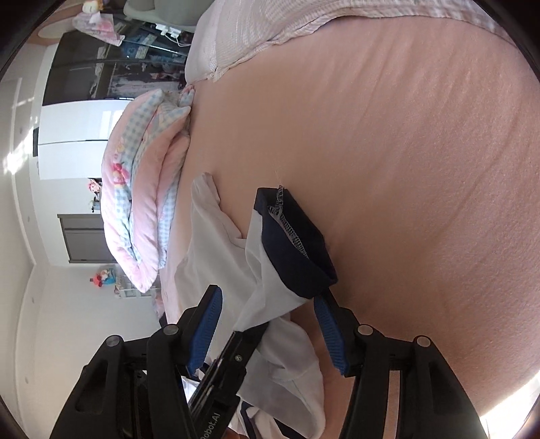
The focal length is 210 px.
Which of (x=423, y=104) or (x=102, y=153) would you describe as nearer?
(x=423, y=104)

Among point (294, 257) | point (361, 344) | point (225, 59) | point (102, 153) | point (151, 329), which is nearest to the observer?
point (361, 344)

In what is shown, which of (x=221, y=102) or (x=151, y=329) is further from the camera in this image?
(x=151, y=329)

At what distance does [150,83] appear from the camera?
1.28 m

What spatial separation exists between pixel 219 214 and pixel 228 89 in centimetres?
26.5

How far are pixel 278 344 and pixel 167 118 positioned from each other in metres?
0.68

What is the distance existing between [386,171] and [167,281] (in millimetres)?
1219

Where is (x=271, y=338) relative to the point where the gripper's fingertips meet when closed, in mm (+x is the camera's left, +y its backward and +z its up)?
(0, -6, -37)

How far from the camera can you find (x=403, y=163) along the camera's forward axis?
0.09 meters

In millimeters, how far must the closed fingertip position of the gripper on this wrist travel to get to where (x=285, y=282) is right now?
25

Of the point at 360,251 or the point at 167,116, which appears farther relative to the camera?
the point at 167,116

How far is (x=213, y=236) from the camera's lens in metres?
0.25

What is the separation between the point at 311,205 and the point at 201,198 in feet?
0.70

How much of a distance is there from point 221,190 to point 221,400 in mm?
286

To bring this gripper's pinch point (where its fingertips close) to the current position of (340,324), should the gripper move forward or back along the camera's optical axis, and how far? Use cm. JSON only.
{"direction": "back", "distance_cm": 5.0}

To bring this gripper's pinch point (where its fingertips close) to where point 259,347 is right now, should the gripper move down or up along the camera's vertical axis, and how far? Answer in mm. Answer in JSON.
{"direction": "down", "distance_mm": 47}

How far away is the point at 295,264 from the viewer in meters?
0.11

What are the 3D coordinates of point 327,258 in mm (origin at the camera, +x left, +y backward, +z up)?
(-33, -116, -14)

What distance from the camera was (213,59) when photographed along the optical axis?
38.9 centimetres

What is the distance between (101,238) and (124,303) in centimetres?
102.7

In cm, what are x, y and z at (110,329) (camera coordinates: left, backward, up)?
(205.2, -188.2, -122.0)

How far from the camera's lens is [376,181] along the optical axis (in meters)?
0.10

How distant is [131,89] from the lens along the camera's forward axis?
1235 mm

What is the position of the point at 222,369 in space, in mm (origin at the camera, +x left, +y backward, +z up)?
(29, -107, -84)

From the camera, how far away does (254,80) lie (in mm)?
238

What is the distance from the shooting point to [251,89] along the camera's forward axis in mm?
247

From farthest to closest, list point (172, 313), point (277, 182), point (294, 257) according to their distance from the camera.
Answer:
1. point (172, 313)
2. point (277, 182)
3. point (294, 257)
